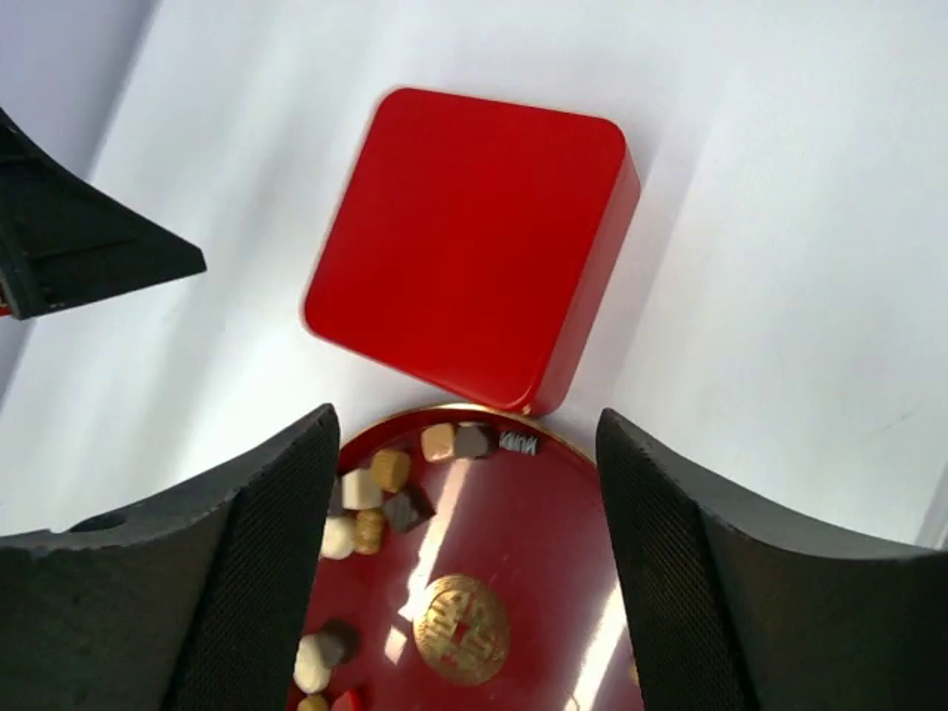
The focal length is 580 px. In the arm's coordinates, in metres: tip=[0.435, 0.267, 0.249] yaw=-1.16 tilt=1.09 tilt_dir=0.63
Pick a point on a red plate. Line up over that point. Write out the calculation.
Red plate: at (514, 541)
Spot straight below the gripper: (618, 442)
Error right in the picture: about -0.069 m
Error up in the picture: about -0.064 m
Picture right, in the arm's axes = (cos(yaw), sin(yaw)) = (cos(-1.16), sin(-1.16)) = (0.399, -0.917)
Picture up, in the arm's axes = (-sin(yaw), cos(yaw)) = (0.917, 0.399)
Move = error right * picture right + error up * picture up = -0.069 * (0.399, -0.917) + (-0.064) * (0.917, 0.399) = (-0.086, 0.038) m
New position = tip + move = (0.435, 0.267) + (-0.086, 0.038) = (0.349, 0.305) m
Length of the move = sqrt((-0.086)^2 + 0.038^2) = 0.094 m
Already lined up (within 0.02 m)? 0.094 >= 0.02, so no
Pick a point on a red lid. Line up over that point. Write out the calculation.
Red lid: at (452, 270)
Spot straight below the gripper: (618, 442)
Error right in the picture: about -0.085 m
Error up in the picture: about 0.103 m
Picture right, in the arm's axes = (cos(yaw), sin(yaw)) = (cos(-1.16), sin(-1.16)) = (0.399, -0.917)
Picture up, in the arm's axes = (-sin(yaw), cos(yaw)) = (0.917, 0.399)
Move = error right * picture right + error up * picture up = -0.085 * (0.399, -0.917) + 0.103 * (0.917, 0.399) = (0.061, 0.119) m
New position = tip + move = (0.435, 0.267) + (0.061, 0.119) = (0.496, 0.386) m
Length of the move = sqrt(0.061^2 + 0.119^2) = 0.134 m
Already lined up (within 0.02 m)? 0.134 >= 0.02, so no
